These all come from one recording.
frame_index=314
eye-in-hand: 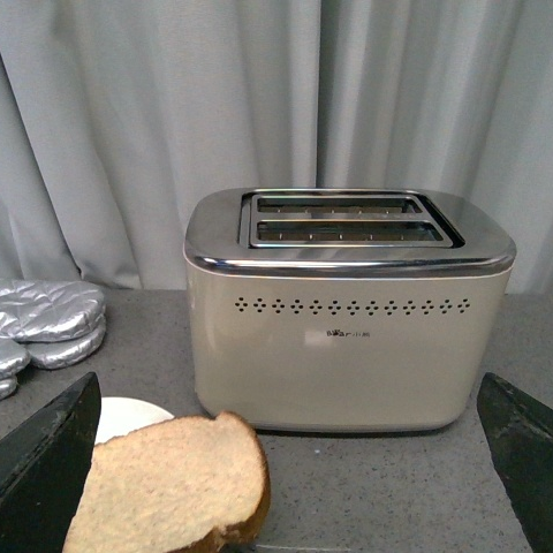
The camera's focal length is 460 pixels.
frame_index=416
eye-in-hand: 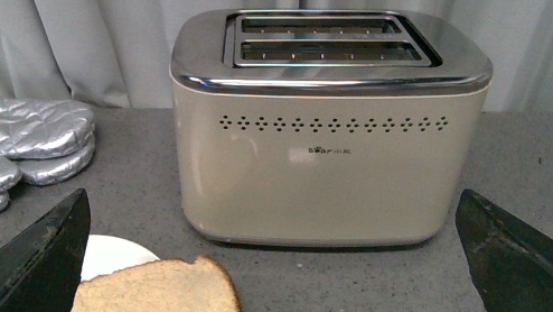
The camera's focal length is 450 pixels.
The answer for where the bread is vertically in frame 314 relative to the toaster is down.
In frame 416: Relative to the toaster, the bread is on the left in the image.
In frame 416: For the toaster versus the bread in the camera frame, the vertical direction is up.
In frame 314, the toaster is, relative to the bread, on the right.
